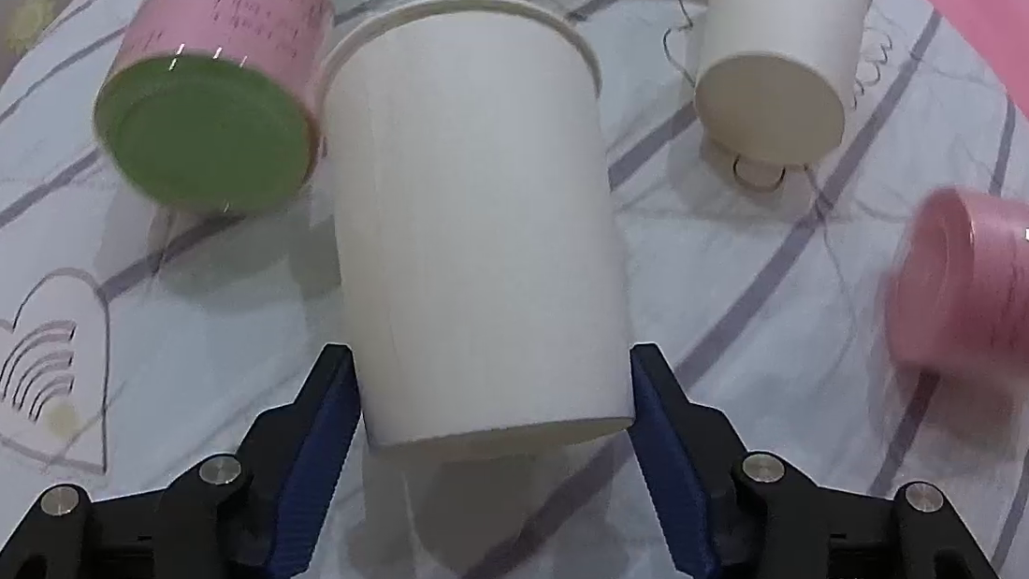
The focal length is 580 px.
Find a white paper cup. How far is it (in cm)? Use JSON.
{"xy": [481, 249], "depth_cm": 9.8}
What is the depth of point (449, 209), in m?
0.10
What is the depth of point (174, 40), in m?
0.12
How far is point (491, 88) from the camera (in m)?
0.11
